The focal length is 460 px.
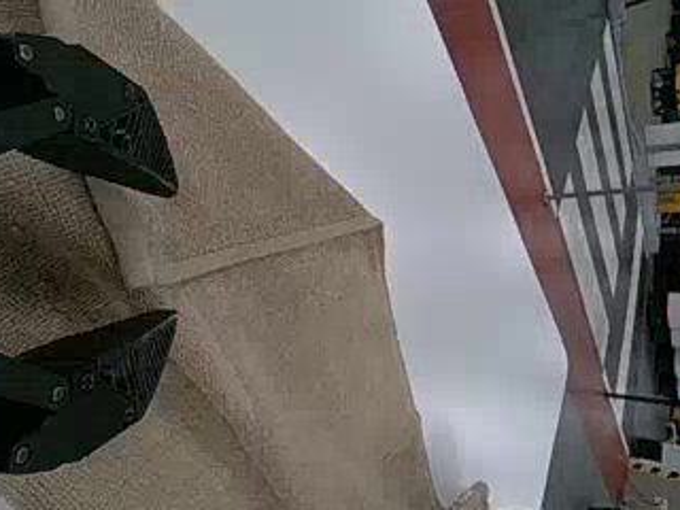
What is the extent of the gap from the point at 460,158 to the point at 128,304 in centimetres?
36.6

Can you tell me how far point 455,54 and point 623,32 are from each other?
495.2 centimetres

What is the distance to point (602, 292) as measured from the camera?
483.2 cm

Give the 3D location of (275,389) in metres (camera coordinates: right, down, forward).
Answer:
(-0.038, 0.079, 0.269)

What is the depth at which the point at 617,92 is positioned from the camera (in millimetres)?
5535

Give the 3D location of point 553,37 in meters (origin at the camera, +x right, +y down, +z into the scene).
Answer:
(1.689, -1.726, 3.613)

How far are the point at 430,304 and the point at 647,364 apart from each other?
8364 mm

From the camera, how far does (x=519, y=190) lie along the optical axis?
2966mm

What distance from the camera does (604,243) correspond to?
4.926 m

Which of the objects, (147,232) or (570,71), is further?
(570,71)

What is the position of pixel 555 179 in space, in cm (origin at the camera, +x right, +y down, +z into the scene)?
(167.5, -58.7, 356.5)

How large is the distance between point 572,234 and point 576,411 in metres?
1.551

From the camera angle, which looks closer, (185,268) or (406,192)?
(185,268)

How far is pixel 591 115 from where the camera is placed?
14.835 feet

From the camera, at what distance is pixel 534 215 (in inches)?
125.23

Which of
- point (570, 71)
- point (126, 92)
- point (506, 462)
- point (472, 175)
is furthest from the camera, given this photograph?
point (570, 71)

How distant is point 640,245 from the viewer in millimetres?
6915

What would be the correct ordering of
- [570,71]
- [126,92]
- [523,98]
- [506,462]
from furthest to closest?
[570,71], [523,98], [506,462], [126,92]

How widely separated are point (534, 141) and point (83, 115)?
3464mm

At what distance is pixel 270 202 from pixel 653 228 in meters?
9.090

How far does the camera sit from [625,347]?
5.836 m

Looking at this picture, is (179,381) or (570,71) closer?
(179,381)

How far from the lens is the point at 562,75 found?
3.770 m
